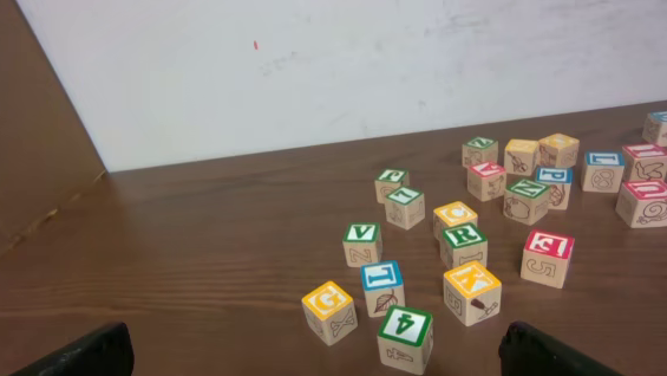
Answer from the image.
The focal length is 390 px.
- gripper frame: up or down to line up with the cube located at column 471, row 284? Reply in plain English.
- In the gripper's frame, pointing straight at the cube located at column 471, row 284 requires the gripper to move down.
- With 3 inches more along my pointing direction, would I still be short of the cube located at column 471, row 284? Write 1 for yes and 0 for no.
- 1
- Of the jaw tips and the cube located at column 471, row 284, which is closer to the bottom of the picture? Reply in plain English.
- The jaw tips are closer to the bottom edge than the cube located at column 471, row 284.
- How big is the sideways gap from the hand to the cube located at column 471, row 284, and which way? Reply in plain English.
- The horizontal offset in the image from the tool tip to the cube located at column 471, row 284 is 4.5 inches right.
